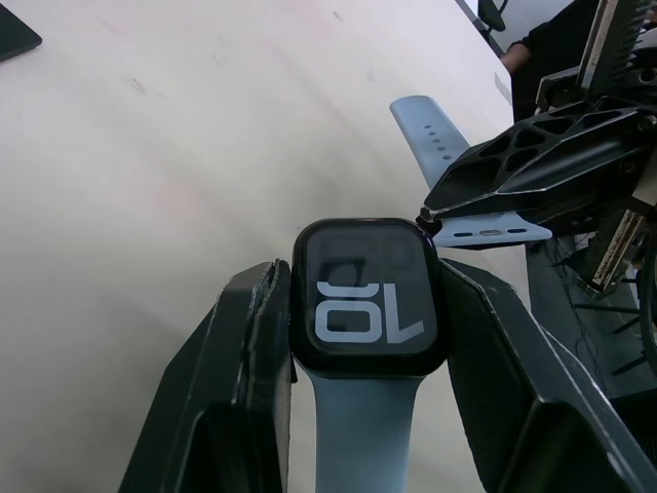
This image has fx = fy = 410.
[INFO] far object pixel <295, 177> vs pixel <611, 109>: pixel <295, 177>
[INFO] pixel <295, 177> to pixel <611, 109> dist (millimeters): 134
[INFO] depth reading for pixel <279, 331> (millimeters): 74
[INFO] camera range to pixel <164, 83> (millimeters): 179
[INFO] pixel <395, 434> distance from viewpoint (millimeters): 87
